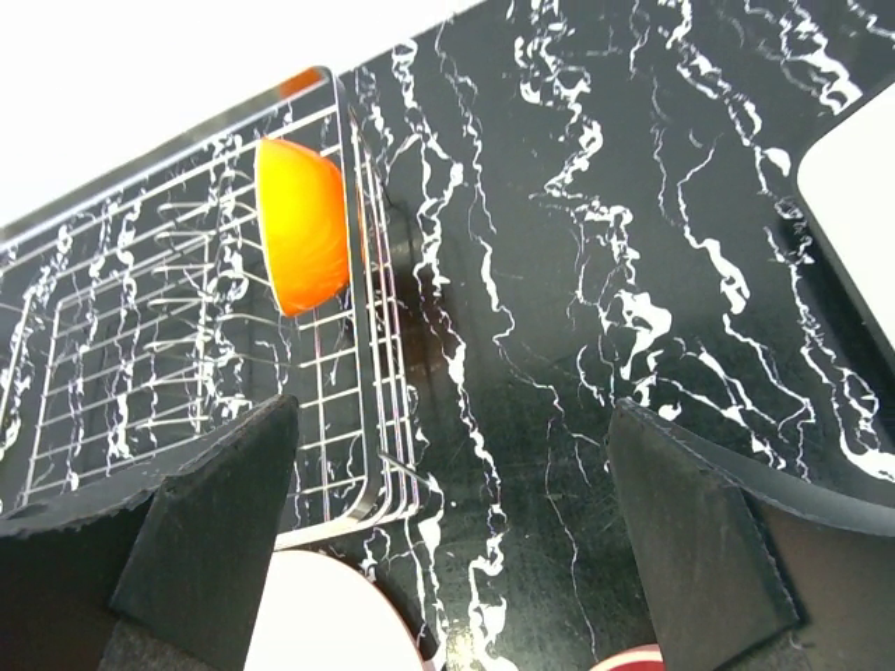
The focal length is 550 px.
Suppose the lens faces north horizontally: is the orange bowl seen at (299, 192) more to the east or west of the image centre? Format: JSON
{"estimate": "west"}
Which half of a mirrored copy of this photo contains the part of the dish rack seen at (144, 327), left or right? Format: JSON
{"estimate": "right"}
